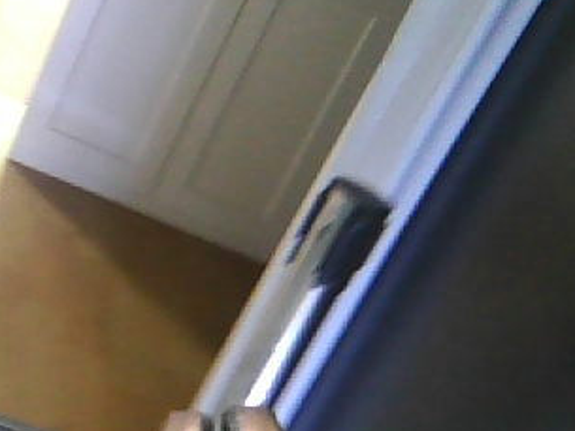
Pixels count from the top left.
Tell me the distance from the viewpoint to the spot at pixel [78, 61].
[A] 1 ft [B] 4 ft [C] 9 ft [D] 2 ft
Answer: [C]
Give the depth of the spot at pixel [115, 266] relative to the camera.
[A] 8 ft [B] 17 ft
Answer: [A]
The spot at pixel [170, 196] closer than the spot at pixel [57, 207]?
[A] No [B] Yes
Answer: [A]
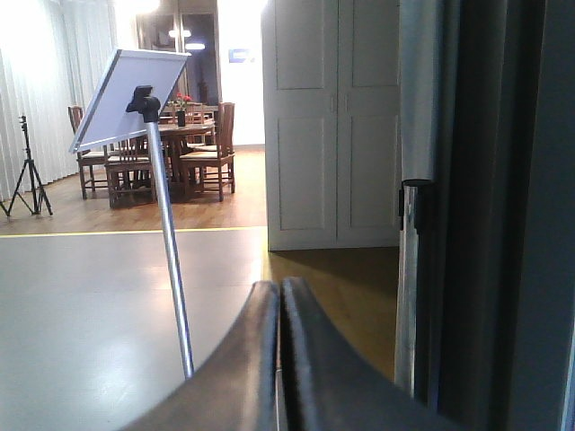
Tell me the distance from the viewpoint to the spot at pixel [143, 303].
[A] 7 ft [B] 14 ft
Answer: [A]
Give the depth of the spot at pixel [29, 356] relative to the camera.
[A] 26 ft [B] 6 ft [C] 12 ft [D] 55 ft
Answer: [B]
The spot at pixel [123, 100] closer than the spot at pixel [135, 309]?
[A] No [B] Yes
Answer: [B]
